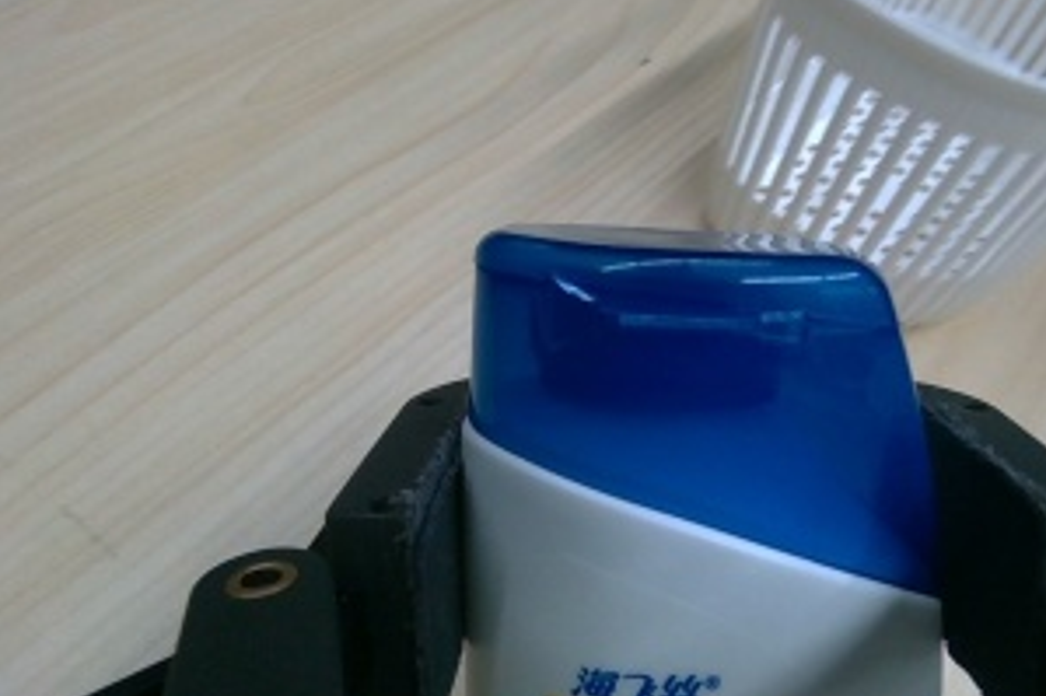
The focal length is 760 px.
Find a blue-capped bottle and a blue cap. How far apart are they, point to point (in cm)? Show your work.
Blue-capped bottle: pixel (704, 606), depth ≈ 7.4 cm
Blue cap: pixel (690, 368), depth ≈ 7.6 cm
Offset across the image ≈ 2.3 cm
Depth offset = 7.6 − 7.4 = 0.2 cm
Straight-line distance = √(offset across the image² + depth offset²) = √(2.3² + 0.2²) = 2.3 cm
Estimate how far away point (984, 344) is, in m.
0.263
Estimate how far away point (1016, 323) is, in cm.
27.1
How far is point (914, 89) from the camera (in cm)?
17.8
